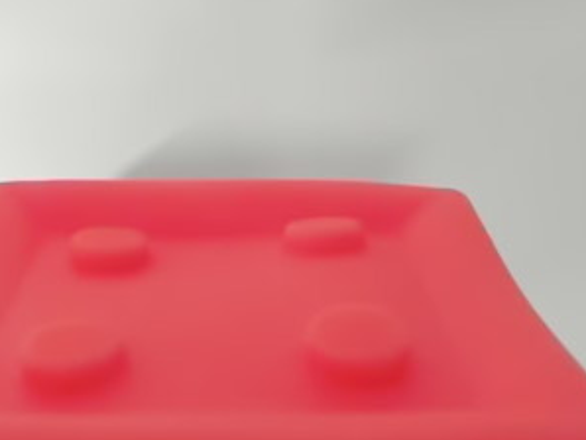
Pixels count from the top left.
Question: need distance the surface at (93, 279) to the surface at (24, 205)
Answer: 1.6 cm

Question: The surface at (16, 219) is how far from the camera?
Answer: 9.6 cm

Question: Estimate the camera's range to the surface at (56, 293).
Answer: 8.5 cm

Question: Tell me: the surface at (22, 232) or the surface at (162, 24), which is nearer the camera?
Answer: the surface at (22, 232)

